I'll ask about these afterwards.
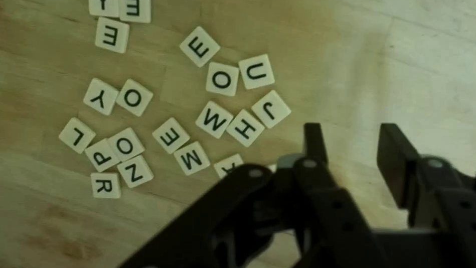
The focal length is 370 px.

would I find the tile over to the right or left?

left

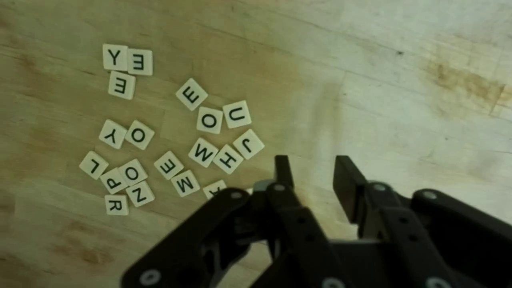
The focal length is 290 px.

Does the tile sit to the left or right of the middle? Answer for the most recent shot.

left

